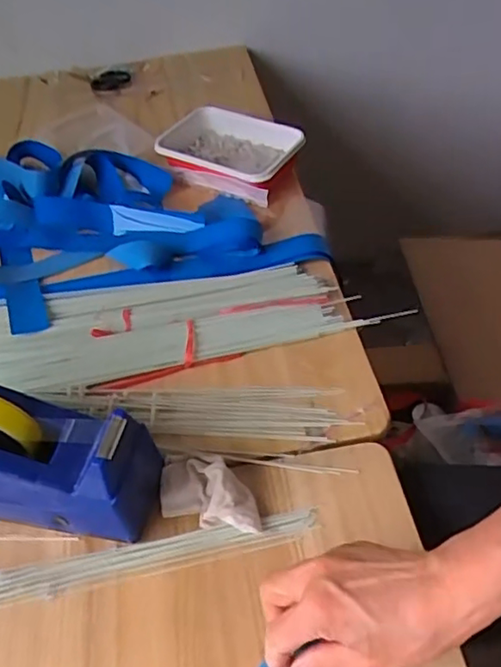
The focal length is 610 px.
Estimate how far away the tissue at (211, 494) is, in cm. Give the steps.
Opposite edges: (159, 500), (256, 500)
Actual size ~ 7.4 cm
Size in the image = 256 - 159 = 97 px
Distance = focal length * actual size / size in the image = 610 * 7.4 / 97 = 46.5 cm
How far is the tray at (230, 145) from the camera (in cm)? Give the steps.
Opposite edges: (168, 128), (290, 159)
Actual size ~ 16.0 cm
Size in the image = sqrt((290 - 168)**2 + (159 - 128)**2) = 126 px
Distance = focal length * actual size / size in the image = 610 * 16.0 / 126 = 77.5 cm
